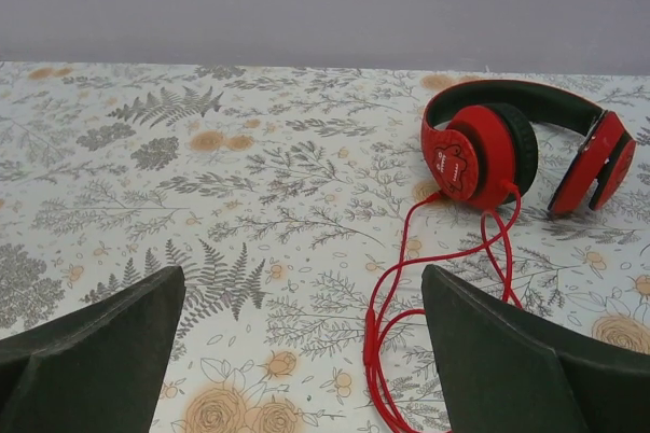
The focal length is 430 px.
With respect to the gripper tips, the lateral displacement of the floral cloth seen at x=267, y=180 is 1.5 in left.
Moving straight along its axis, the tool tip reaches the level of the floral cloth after 9.1 in.
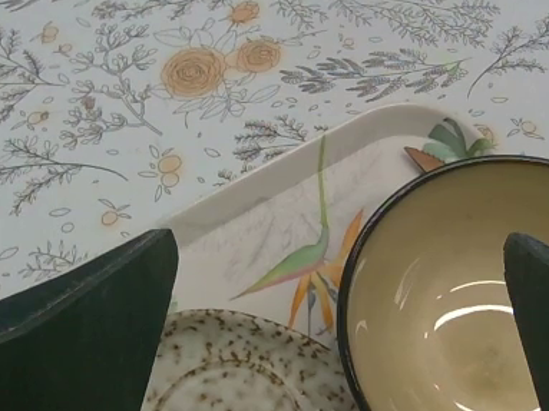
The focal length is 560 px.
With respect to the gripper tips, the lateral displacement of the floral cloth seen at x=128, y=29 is 5.5 in left.
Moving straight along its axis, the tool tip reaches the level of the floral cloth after 8.8 in.
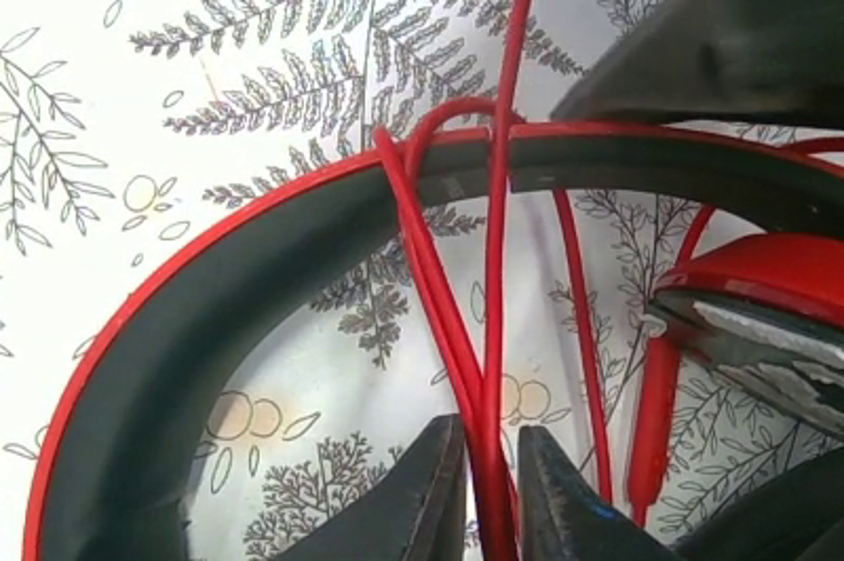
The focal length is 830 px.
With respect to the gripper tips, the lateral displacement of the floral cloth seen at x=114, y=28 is 3.3 in left.
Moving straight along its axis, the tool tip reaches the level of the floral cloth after 3.4 in.
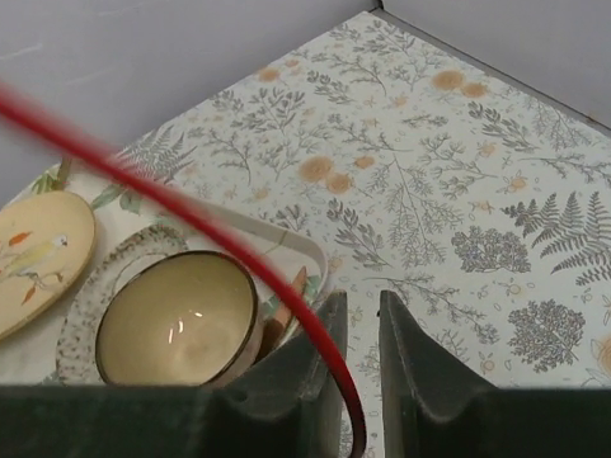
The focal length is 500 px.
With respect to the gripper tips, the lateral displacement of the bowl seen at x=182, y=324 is 6.3 in left.
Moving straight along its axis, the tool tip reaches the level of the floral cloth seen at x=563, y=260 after 7.1 in.
